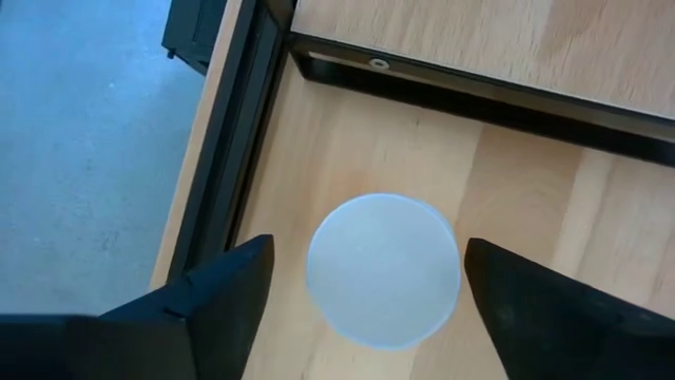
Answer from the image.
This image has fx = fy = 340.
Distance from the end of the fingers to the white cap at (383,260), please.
1.3 cm from the fingertips.

